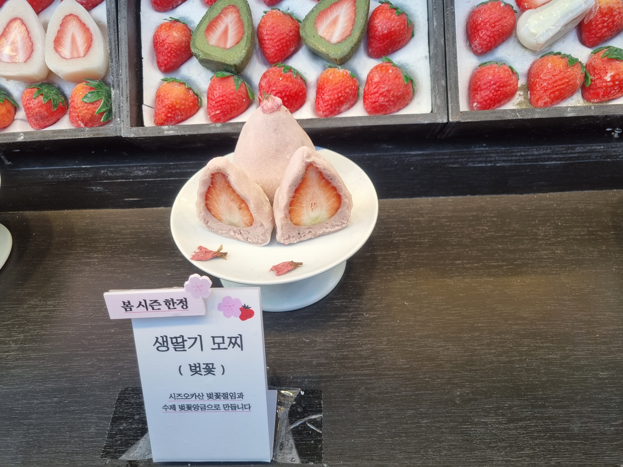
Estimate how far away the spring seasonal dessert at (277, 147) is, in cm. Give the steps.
Edge pixels: (264, 94), (271, 204)
Real span ≈ 8.1 cm
Span in the image = √((271 - 264)² + (204 - 94)²) = 110 px
Focal length ≈ 470 px
Depth = focal length · real span / span in the image = 470 · 8.1 / 110 = 34.6 cm
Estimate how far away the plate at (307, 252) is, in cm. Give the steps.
Edge pixels: (174, 238), (378, 201)
Real span ≈ 15.8 cm
Span in the image = √((378 - 174)² + (238 - 201)²) = 207 px
Depth = focal length · real span / span in the image = 470 · 15.8 / 207 = 35.9 cm
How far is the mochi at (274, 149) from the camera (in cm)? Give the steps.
Edge pixels: (265, 94), (271, 204)
Real span ≈ 8.2 cm
Span in the image = √((271 - 265)² + (204 - 94)²) = 110 px
Depth = focal length · real span / span in the image = 470 · 8.2 / 110 = 35.0 cm
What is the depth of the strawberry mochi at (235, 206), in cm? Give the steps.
Edge pixels: (224, 157), (225, 236)
Real span ≈ 5.6 cm
Span in the image = √((225 - 224)² + (236 - 157)²) = 79 px
Depth = focal length · real span / span in the image = 470 · 5.6 / 79 = 33.3 cm
